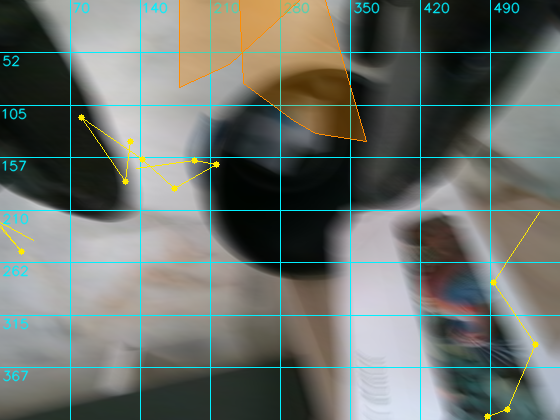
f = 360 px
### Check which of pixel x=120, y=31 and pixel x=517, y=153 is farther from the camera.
Pixel x=517, y=153

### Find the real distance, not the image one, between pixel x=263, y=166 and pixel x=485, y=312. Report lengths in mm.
558 millimetres

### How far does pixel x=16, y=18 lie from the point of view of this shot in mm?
66 millimetres

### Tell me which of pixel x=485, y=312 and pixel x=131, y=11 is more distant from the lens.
Pixel x=131, y=11

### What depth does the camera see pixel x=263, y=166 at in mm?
736 millimetres

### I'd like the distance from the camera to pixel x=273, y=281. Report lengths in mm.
857 millimetres

